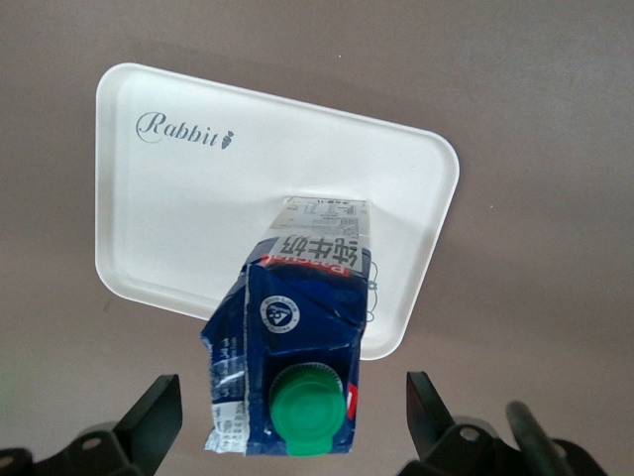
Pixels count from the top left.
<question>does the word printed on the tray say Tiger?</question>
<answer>No, it says Rabbit.</answer>
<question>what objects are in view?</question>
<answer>Milk carton, tray, gripper fingers</answer>
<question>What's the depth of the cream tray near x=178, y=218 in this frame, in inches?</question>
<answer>14.2</answer>
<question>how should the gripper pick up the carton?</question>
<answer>Grip it gently by its sides so the carton doesn't get crushed.</answer>
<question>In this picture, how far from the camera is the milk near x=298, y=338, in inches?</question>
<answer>6.2</answer>
